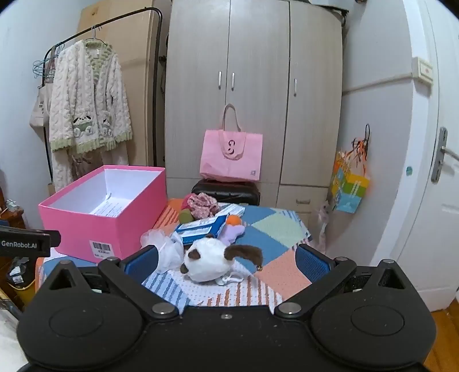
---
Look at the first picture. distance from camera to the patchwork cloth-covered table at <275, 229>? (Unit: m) 0.511
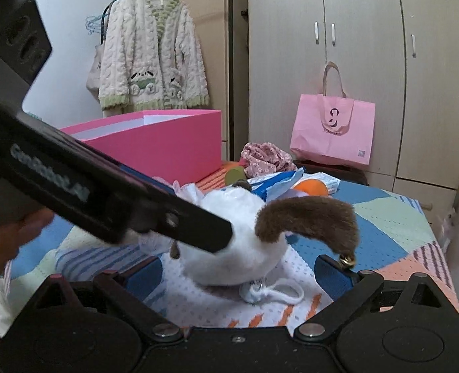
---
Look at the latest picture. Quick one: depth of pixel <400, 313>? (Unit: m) 0.052
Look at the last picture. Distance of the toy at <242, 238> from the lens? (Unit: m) 0.142
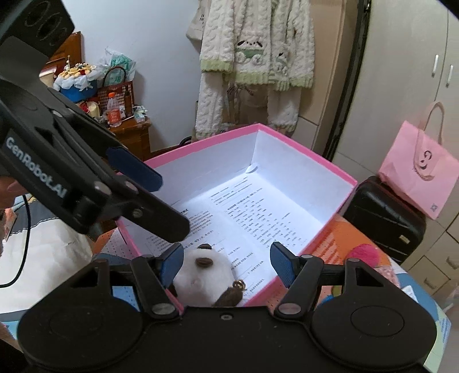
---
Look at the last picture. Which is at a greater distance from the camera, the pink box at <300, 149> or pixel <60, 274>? pixel <60, 274>
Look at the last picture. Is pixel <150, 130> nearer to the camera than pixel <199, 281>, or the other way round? pixel <199, 281>
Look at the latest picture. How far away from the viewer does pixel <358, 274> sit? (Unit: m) 0.075
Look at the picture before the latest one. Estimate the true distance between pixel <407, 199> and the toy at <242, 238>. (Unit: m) 0.360
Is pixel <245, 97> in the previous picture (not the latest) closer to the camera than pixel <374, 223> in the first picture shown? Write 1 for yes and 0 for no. 0
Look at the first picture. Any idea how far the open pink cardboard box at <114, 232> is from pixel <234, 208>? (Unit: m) 0.322
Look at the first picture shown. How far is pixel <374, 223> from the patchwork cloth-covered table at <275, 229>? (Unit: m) 0.547
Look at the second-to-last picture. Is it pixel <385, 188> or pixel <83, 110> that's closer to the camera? pixel <385, 188>
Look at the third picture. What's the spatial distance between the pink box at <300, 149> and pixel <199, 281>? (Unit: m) 0.256
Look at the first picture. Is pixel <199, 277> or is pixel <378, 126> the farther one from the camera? pixel <378, 126>
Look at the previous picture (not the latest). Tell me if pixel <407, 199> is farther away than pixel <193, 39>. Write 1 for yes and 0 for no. 0
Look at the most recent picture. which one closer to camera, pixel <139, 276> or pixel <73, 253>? pixel <139, 276>
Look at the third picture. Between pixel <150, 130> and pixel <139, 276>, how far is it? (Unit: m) 1.459
